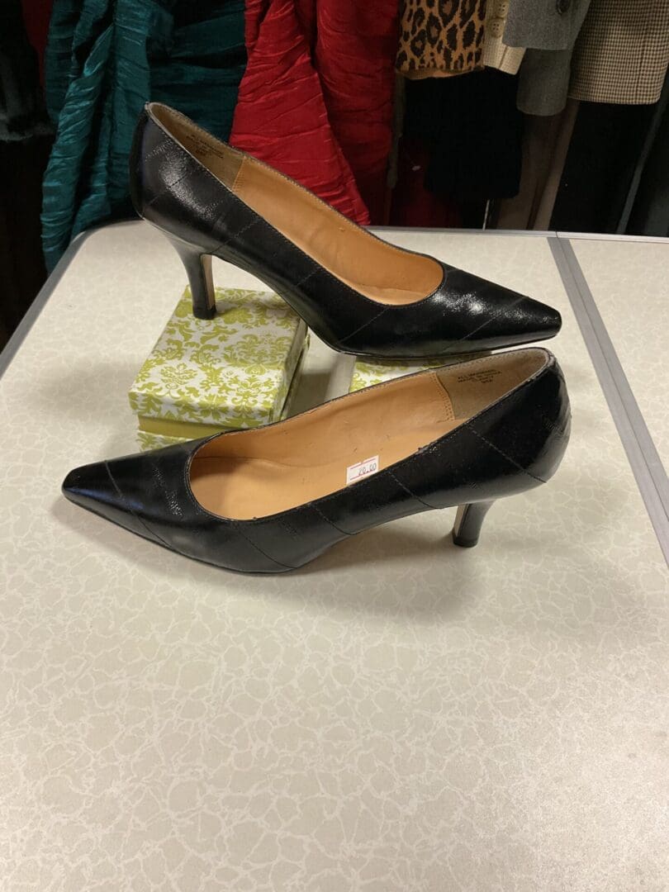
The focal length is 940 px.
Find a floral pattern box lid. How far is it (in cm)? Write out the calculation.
Position in the image: (220, 367)
Endpoints: (139, 419), (298, 316)
Span in pixels = sqrt((298 - 139)**2 + (419 - 316)**2) = 189 px
True span ~ 9.9 cm
Depth = focal length * true span / span in pixels = 940 * 9.9 / 189 = 49.2 cm
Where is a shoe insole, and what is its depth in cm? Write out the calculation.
Position in the image: (348, 438)
Endpoints: (196, 497), (546, 358)
Span in pixels = sqrt((546 - 196)**2 + (497 - 358)**2) = 377 px
True span ~ 19.3 cm
Depth = focal length * true span / span in pixels = 940 * 19.3 / 377 = 48.1 cm
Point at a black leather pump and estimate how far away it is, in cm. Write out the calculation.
Position in the image: (345, 466)
Endpoints: (74, 501), (566, 412)
Span in pixels = sqrt((566 - 74)**2 + (501 - 412)**2) = 500 px
True span ~ 24.2 cm
Depth = focal length * true span / span in pixels = 940 * 24.2 / 500 = 45.5 cm
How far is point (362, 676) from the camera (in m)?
0.423
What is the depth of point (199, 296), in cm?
52.7
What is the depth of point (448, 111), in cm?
68.9
